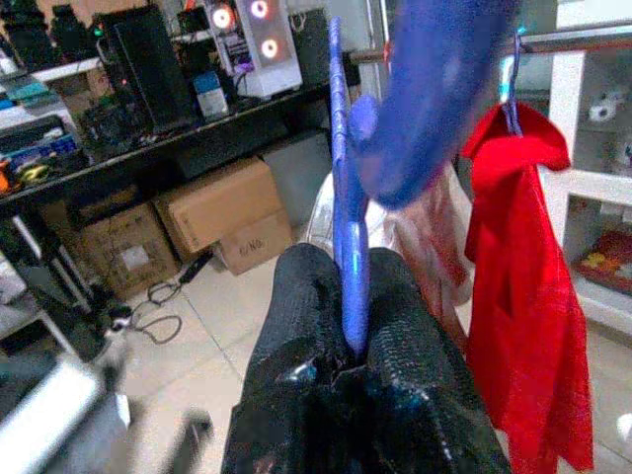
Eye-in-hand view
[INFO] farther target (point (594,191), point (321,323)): Point (594,191).
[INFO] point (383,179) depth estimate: 0.065m.
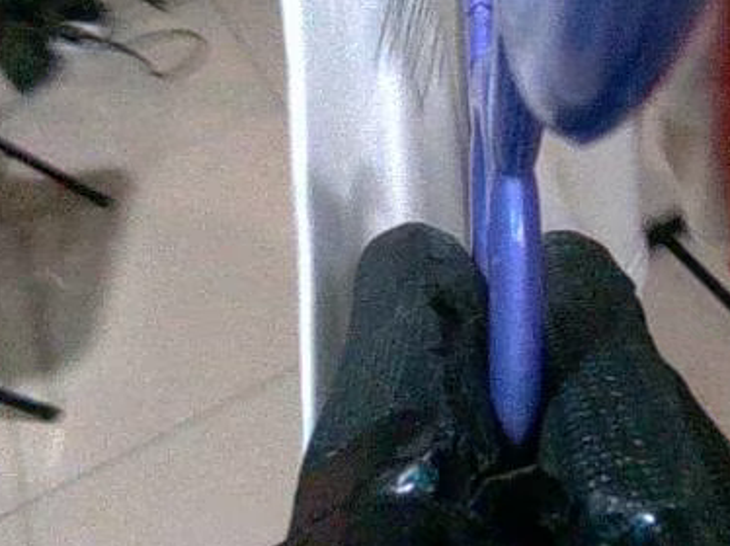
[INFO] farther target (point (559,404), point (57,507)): Point (57,507).
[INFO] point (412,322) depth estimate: 0.070m.
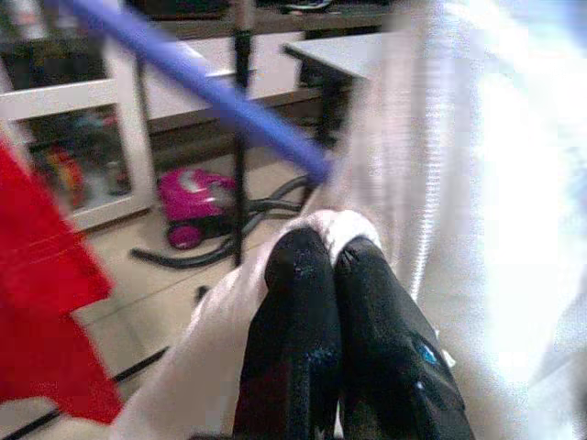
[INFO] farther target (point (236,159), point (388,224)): Point (236,159).
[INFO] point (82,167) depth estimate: 1.039m.
